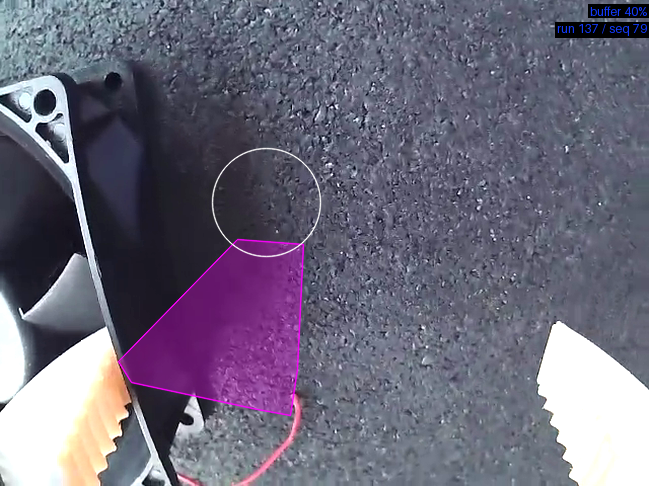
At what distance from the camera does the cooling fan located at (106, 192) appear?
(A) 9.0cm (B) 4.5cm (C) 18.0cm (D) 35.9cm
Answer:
A
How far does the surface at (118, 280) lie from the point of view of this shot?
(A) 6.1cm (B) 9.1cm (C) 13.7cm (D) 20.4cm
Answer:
B
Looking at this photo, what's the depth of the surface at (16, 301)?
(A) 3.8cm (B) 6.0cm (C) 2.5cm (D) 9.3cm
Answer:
D
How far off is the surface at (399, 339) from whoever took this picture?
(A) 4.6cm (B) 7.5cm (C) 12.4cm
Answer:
C
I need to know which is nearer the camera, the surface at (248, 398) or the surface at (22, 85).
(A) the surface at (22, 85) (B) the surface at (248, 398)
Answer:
A
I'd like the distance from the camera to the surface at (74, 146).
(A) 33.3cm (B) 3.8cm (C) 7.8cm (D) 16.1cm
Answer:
C
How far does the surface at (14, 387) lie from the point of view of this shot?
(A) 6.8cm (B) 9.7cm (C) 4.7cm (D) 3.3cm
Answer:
B
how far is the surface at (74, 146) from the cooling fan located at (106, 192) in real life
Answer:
1.4cm.
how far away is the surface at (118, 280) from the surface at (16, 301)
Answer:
2.5cm.
